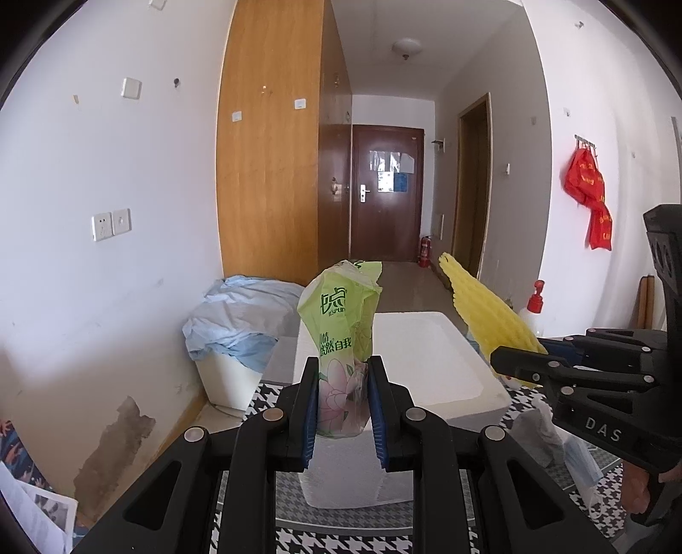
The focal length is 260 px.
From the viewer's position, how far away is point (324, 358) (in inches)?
3.96

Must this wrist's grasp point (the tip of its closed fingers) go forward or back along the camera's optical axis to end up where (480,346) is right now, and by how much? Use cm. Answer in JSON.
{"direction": "forward", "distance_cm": 2.8}

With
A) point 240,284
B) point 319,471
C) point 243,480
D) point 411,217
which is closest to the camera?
point 243,480

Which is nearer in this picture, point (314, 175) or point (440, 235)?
point (314, 175)

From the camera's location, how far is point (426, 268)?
3.602 meters

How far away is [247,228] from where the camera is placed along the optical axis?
1.362 meters

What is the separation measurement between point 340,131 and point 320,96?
105.0cm

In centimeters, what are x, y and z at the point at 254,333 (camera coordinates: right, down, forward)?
(-36.0, 15.2, 102.5)

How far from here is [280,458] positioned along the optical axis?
66 millimetres

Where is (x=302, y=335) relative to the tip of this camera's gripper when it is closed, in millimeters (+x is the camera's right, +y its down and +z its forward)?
(-42, 6, 141)

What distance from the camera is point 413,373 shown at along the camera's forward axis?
229 mm

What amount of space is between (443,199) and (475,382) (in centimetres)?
328.0

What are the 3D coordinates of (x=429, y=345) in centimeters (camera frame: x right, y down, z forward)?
(9.4, 5.3, 27.2)

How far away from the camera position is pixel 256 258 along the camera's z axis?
1.428 m

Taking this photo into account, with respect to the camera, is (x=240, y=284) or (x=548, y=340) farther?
(x=240, y=284)

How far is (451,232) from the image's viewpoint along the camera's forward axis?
2763 mm

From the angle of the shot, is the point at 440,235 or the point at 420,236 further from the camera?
the point at 420,236

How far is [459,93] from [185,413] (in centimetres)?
360.5

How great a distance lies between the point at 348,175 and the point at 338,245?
1430mm

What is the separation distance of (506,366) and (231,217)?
4.887ft

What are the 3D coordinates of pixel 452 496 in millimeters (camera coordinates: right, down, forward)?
(26, 47, 45)

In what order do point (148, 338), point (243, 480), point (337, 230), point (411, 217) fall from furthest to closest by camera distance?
1. point (411, 217)
2. point (337, 230)
3. point (148, 338)
4. point (243, 480)

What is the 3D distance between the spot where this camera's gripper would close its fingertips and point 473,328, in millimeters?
96

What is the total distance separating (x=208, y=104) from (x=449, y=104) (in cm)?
278.4

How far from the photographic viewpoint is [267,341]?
1.036 meters

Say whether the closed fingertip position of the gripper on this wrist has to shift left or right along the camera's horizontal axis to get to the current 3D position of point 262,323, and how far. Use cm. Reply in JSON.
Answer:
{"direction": "left", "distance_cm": 34.2}

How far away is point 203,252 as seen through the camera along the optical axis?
1.244 metres
